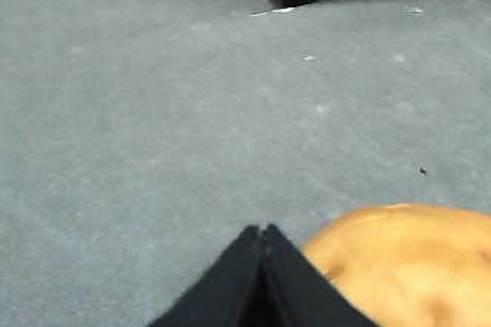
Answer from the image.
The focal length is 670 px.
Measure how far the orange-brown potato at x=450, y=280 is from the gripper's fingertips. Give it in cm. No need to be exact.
Roughly 9 centimeters
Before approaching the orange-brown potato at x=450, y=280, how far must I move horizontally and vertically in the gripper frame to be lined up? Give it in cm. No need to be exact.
5 centimeters right; 4 centimeters down
